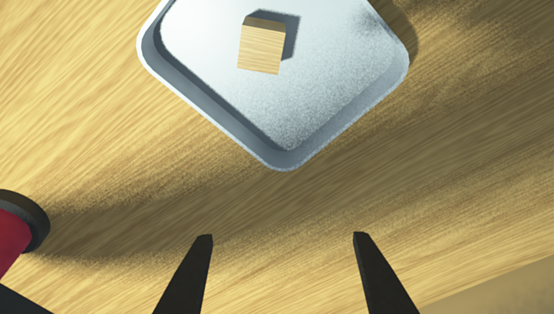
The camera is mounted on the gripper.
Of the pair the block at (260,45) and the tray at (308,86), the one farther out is the tray.
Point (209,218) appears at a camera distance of 43.8 centimeters.
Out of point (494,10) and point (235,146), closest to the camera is point (494,10).
